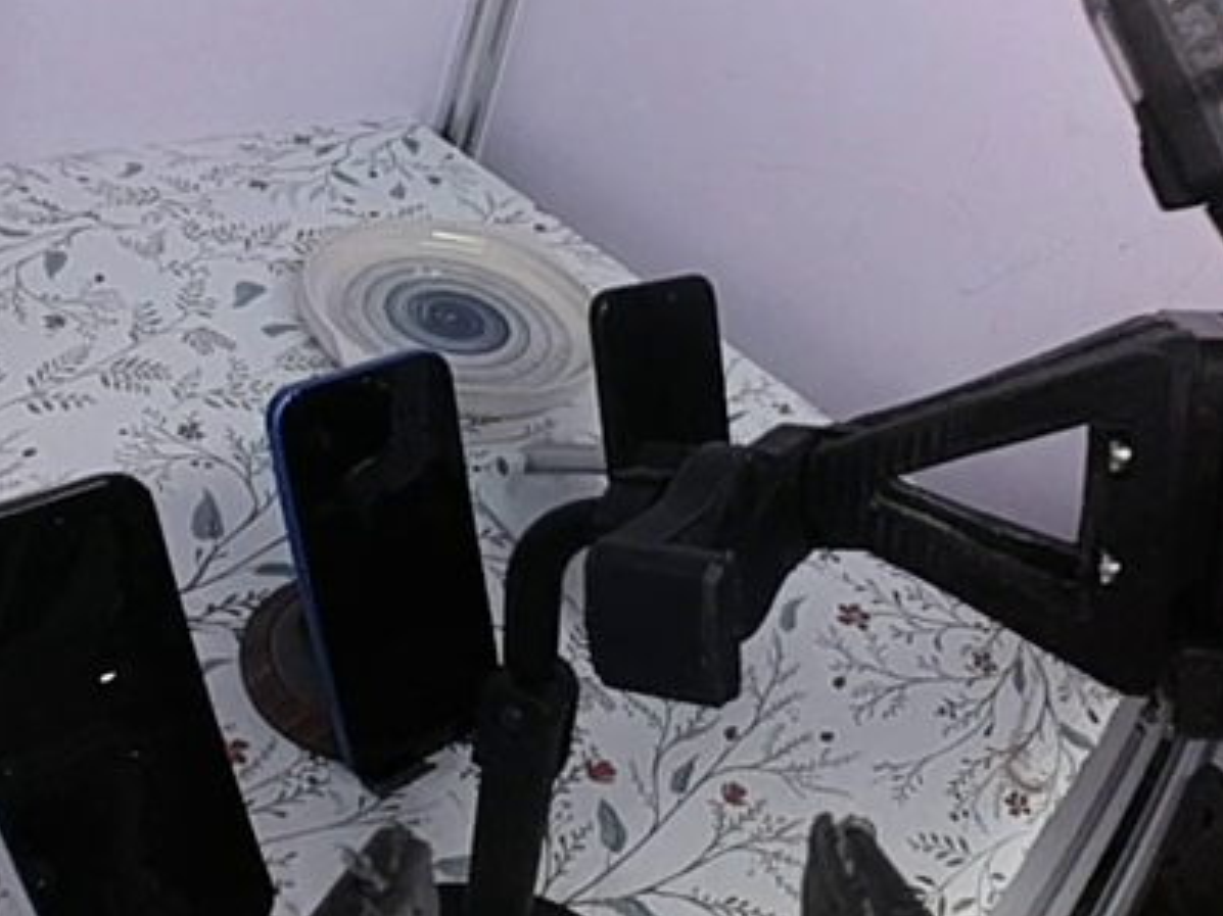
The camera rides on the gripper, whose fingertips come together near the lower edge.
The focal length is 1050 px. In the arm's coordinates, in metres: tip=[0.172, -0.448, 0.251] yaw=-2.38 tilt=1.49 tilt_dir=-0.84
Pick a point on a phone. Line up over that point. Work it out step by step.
Phone: at (47, 595)
Going straight down, the gripper lands: below the image
Gap right in the image: about -0.110 m
Gap up in the image: about 0.114 m
Image right, in the arm's axes = (cos(yaw), sin(yaw)) = (cos(-2.38), sin(-2.38)) = (-0.724, -0.690)
Image up, in the arm's axes = (-sin(yaw), cos(yaw)) = (0.690, -0.724)
Move = gap right * image right + gap up * image up = -0.110 * (-0.724, -0.690) + 0.114 * (0.690, -0.724) = (0.158, -0.007) m
Target = tip + move = (0.172, -0.448) + (0.158, -0.007) = (0.330, -0.455) m
Distance to move = sqrt(0.158^2 + (-0.007)^2) = 0.158 m
Lined up to begin with (within 0.02 m)? 0.158 >= 0.02, so no
